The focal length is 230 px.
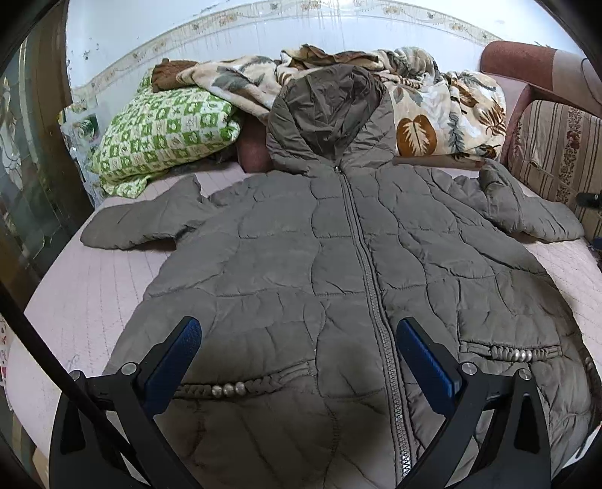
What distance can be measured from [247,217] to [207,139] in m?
0.283

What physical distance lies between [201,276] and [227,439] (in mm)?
156

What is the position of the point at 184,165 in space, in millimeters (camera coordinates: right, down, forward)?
(-327, -243, 569)

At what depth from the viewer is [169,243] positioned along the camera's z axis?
33.2cm

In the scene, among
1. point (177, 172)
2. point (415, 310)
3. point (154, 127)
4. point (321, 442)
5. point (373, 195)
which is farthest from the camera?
point (177, 172)

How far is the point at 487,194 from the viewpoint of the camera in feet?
0.937

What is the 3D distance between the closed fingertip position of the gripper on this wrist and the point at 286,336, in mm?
51

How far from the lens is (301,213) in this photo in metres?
0.317

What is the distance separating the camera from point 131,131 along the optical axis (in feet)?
1.464

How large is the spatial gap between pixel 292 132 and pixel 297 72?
263 mm

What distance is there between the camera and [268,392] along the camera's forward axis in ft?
0.452

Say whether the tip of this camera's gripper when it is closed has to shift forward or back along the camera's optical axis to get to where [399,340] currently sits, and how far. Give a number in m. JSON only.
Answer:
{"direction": "back", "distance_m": 0.029}

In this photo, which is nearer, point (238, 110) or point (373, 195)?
point (373, 195)

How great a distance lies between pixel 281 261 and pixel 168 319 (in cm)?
12.3

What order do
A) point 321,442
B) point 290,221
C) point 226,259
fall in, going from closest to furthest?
1. point 321,442
2. point 226,259
3. point 290,221

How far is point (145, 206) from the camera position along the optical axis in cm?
39.4

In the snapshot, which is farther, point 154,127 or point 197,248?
point 154,127

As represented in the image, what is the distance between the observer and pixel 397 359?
0.465 ft

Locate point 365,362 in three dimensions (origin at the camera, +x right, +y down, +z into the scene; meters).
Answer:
(0.046, 0.078, 0.146)

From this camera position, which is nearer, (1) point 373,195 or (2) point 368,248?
(2) point 368,248

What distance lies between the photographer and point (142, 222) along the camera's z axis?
329 mm

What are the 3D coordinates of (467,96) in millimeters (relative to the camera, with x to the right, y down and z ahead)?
(548, -506, 479)

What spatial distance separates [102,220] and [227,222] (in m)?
0.387

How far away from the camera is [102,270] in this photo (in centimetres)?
29.2

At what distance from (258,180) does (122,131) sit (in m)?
0.480

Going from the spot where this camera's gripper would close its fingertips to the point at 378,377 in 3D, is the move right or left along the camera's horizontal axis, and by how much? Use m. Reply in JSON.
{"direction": "right", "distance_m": 0.054}

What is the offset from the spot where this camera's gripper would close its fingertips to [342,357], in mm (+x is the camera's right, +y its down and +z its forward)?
(31, 41, 22)
